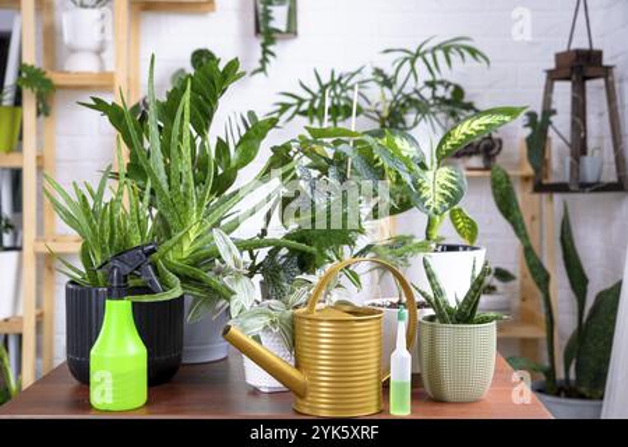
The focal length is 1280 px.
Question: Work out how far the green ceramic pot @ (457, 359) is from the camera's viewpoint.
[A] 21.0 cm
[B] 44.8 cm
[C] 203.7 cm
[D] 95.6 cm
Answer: C

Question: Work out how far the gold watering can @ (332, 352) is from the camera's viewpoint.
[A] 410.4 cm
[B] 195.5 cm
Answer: B

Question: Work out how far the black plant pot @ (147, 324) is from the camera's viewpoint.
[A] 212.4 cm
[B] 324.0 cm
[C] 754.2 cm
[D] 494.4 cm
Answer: A

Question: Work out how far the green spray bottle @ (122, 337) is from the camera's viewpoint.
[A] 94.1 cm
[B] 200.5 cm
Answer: B

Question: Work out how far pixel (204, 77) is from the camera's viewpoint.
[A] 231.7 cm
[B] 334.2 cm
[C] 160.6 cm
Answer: A

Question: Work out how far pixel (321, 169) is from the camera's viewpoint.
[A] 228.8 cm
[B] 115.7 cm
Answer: A

